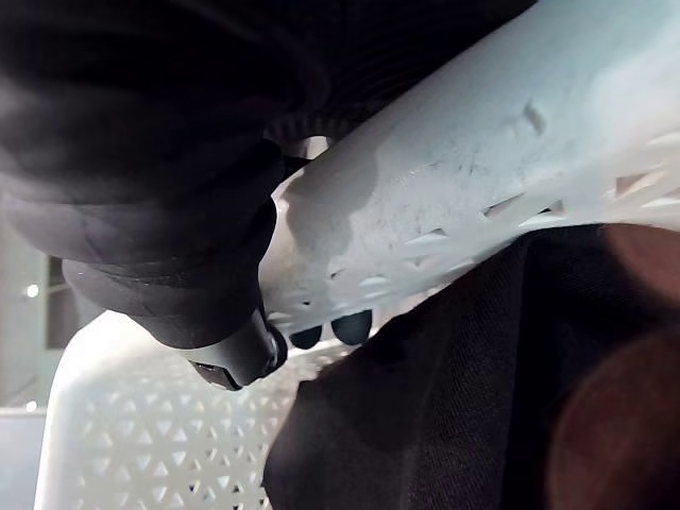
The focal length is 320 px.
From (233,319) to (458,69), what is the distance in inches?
2.84

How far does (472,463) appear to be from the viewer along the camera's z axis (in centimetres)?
8.8

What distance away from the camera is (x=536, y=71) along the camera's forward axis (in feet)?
0.19

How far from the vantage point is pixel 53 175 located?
40 mm

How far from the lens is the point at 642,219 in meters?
0.08

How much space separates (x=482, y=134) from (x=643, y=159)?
3.1 centimetres

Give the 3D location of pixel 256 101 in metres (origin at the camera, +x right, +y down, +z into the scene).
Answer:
(-0.011, -0.025, 0.049)

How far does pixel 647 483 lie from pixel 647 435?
0.038ft

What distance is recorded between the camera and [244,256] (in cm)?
6.6

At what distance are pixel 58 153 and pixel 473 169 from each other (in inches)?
2.71

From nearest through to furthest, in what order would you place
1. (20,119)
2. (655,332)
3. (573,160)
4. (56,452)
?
(20,119) → (573,160) → (655,332) → (56,452)

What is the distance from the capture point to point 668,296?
0.260 ft

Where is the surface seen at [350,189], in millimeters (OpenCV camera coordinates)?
(5, -19, 78)

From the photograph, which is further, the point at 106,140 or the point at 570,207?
the point at 570,207

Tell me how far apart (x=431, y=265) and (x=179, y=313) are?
6.6 cm

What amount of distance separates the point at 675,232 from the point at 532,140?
57 mm

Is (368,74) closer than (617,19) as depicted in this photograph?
No

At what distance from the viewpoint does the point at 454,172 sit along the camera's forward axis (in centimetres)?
6.8

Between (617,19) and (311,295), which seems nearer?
(617,19)

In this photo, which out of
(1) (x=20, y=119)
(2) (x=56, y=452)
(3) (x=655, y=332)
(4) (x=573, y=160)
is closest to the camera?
(1) (x=20, y=119)

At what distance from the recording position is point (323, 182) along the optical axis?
8.2cm

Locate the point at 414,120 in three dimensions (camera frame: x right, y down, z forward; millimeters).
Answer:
(18, -32, 69)

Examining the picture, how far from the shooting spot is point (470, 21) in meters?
0.06
